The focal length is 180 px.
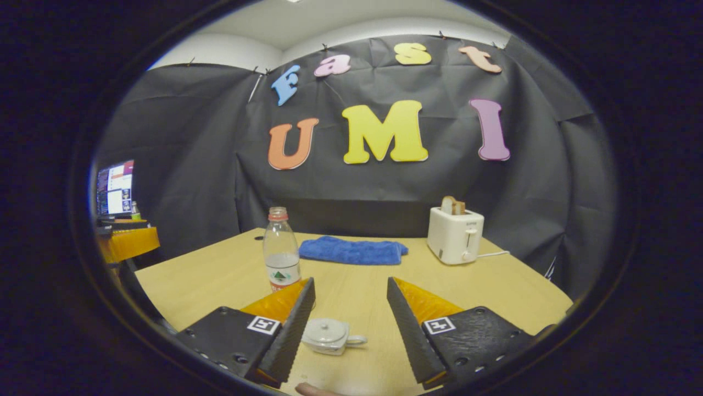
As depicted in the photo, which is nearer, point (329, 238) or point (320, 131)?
point (329, 238)

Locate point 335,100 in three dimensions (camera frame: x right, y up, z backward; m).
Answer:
(-0.087, 0.572, -0.750)

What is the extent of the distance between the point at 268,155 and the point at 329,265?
750mm

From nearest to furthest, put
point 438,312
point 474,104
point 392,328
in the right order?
point 438,312 < point 392,328 < point 474,104

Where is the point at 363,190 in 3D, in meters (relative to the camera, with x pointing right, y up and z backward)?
(0.045, 0.054, -0.743)

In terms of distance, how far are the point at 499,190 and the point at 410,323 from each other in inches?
28.52

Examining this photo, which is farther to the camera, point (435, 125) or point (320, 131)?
point (320, 131)

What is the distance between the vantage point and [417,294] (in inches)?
4.15

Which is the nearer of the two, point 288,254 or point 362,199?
point 288,254

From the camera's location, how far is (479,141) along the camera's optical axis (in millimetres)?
511

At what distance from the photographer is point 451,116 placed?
556mm

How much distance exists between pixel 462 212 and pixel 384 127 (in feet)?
1.61

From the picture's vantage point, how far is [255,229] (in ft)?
2.80

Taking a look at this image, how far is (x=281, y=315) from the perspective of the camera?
0.267ft

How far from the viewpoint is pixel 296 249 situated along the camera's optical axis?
0.885 feet

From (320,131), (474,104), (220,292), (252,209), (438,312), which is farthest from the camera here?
(252,209)

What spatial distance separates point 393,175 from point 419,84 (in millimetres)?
518

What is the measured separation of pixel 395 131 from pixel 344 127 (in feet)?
0.78

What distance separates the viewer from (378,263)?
1.690 feet

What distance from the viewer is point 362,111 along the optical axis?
0.71 meters

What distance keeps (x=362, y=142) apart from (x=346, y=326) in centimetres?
73.5

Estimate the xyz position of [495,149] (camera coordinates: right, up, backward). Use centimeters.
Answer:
(54.4, 22.5, -47.8)

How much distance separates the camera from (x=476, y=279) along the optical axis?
0.34 meters
